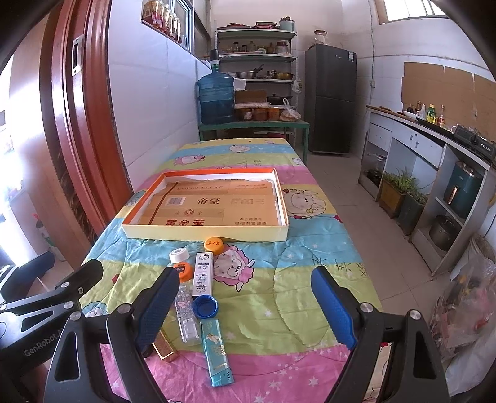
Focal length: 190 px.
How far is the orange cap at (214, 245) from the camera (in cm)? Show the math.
Physical size ≈ 3.2 cm
Opposite edges: (205, 240), (223, 250)
Size in the image = sqrt((223 - 205)^2 + (250 - 240)^2) = 21 px
Depth = focal length * physical size / size in the image = 190 * 3.2 / 21 = 29.0 cm
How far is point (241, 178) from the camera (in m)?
0.489
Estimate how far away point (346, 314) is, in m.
0.068
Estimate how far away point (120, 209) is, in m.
0.421
